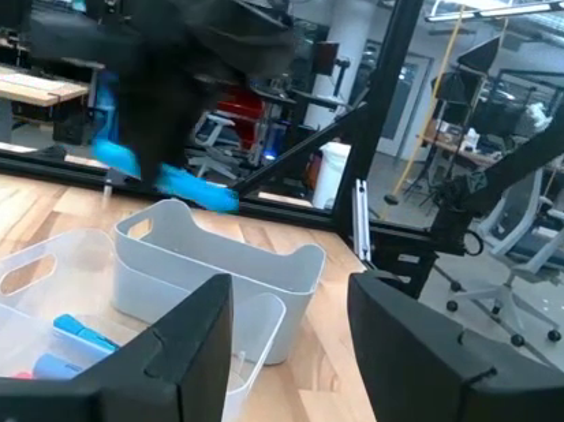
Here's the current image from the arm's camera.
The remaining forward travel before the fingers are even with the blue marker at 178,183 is 206mm.
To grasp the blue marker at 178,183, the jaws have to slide left.
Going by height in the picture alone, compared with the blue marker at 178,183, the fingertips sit lower.
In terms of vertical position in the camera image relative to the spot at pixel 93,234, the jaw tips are further down.
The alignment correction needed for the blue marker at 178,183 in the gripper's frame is 64mm to the left and 27mm down.
